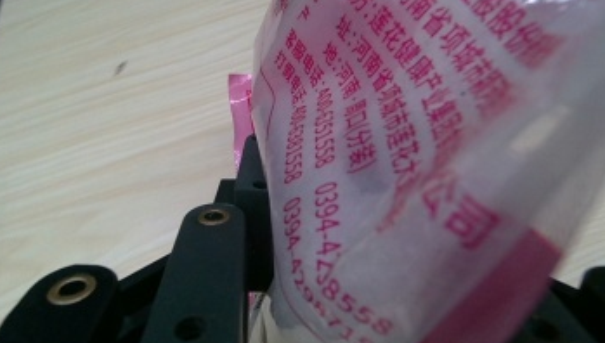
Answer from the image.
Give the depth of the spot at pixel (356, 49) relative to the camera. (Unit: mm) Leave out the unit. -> 77
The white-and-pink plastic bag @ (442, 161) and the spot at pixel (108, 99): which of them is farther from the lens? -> spot at pixel (108, 99)
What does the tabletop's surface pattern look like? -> It has a pale wood-grain pattern with a small dark mark on it.
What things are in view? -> A printed plastic packet, black gripper parts and a light tabletop are in view.
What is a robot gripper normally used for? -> It is normally used for grasping, holding and moving objects.
